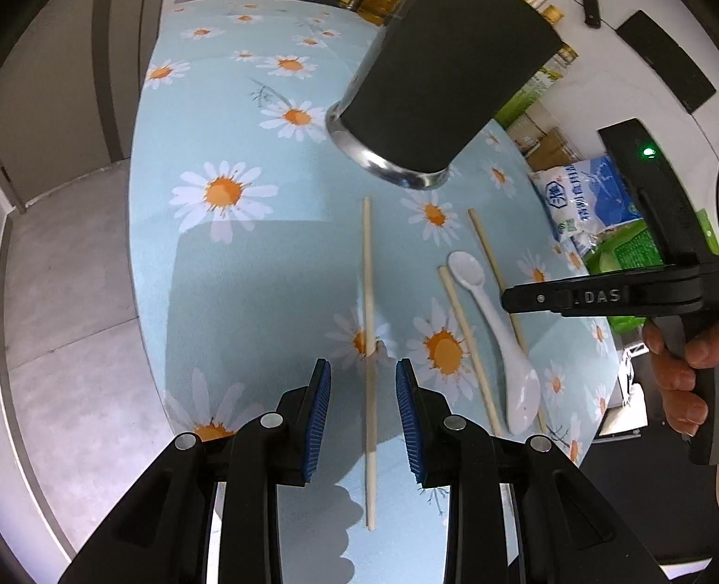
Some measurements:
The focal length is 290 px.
Input: Which one is closer to the lens, the surface at 430,302 or the surface at 186,468, in this image?
Output: The surface at 186,468, by the look of it.
Input: How far is the surface at 462,135 from the surface at 186,468?
Output: They're about 0.234 metres apart.
Input: The surface at 597,177 is how far from the camera?
Output: Estimated at 0.272 metres.
Input: ok so the surface at 210,291 and the surface at 534,227, which one is further away from the camera in this shot
Output: Farther: the surface at 534,227
Input: What's the camera depth reading for the surface at 462,135?
Output: Around 0.177 metres.
Input: What depth would a depth sensor at the camera report for the surface at 365,260?
Output: It's about 0.168 metres away.
Input: Length of the straight line joining the surface at 430,302 and the surface at 597,177?
Output: Best guess: 0.343 metres.
